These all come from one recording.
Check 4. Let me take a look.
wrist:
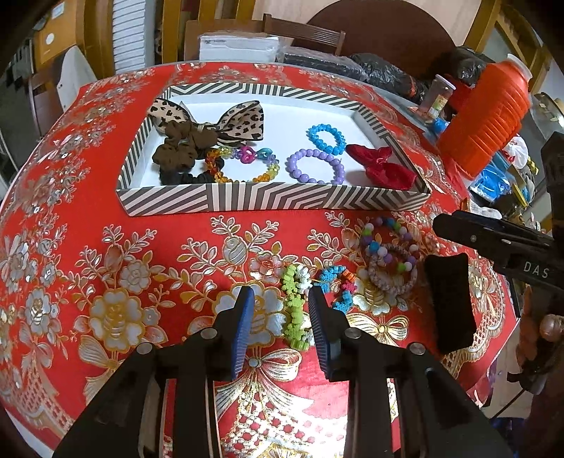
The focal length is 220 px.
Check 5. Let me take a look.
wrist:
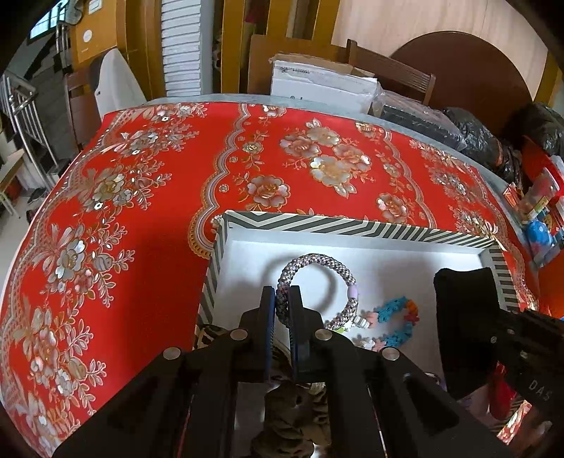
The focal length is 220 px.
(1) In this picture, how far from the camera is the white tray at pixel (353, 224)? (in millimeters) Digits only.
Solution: 162
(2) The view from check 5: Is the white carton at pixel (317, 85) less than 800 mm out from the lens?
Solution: yep
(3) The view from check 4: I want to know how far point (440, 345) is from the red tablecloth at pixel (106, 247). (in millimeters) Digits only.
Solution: 326
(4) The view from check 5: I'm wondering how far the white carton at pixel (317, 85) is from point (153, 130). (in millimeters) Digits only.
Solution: 375
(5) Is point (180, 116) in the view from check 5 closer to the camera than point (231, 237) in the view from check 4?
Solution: nope
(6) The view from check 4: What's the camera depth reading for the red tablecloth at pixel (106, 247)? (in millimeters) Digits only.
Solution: 143
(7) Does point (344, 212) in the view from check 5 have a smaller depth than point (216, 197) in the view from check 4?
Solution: nope
